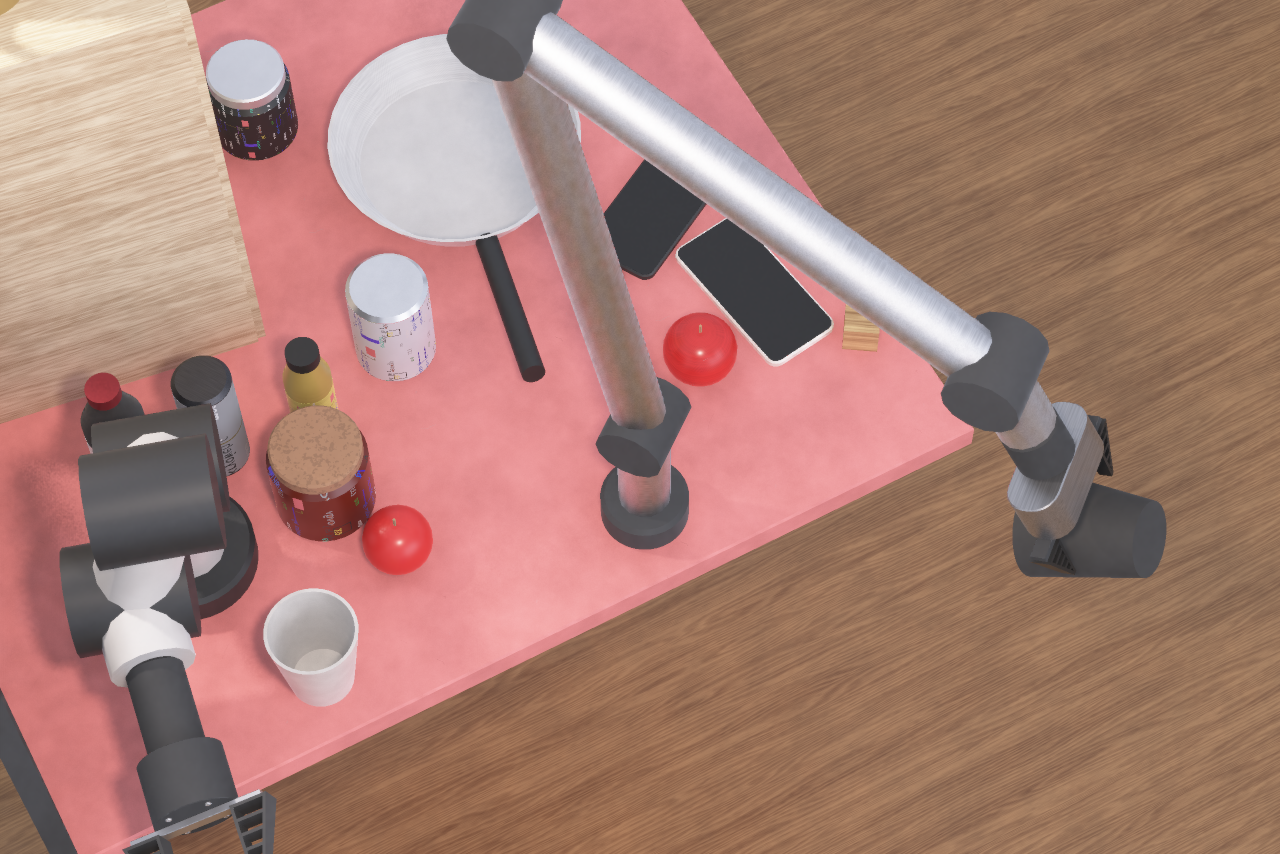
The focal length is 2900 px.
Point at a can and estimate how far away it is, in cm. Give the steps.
Pixel: (391, 317)
Edges: (351, 323), (431, 311)
Apparent size = sqrt((431 - 351)**2 + (323 - 311)**2) = 81 px
Actual size ~ 7.2 cm
Distance from the camera = focal length * actual size / apparent size = 2900 * 7.2 / 81 = 257.8 cm
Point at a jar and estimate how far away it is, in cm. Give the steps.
Pixel: (251, 99)
Edges: (238, 40), (266, 158)
Apparent size = sqrt((266 - 238)**2 + (158 - 40)**2) = 121 px
Actual size ~ 11.7 cm
Distance from the camera = focal length * actual size / apparent size = 2900 * 11.7 / 121 = 280.4 cm
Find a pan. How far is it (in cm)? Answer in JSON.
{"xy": [438, 165], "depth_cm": 277.2}
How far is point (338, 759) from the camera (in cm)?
349.1
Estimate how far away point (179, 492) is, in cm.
222.9
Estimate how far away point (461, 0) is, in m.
2.874
